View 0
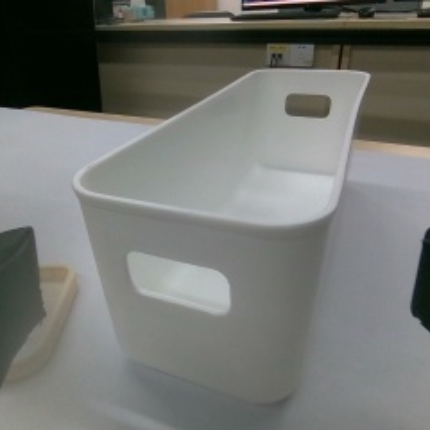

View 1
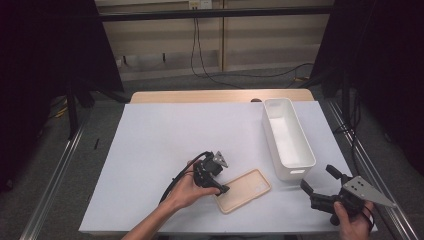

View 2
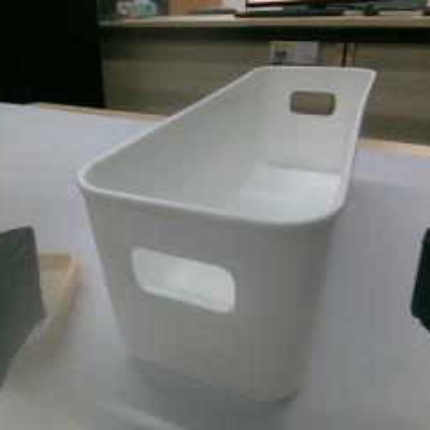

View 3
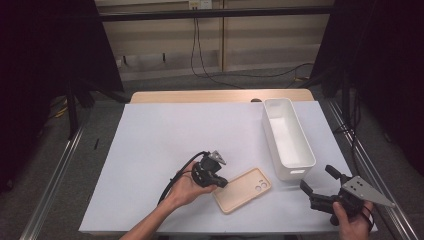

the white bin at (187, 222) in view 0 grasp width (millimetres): 93
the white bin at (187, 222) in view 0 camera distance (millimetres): 126
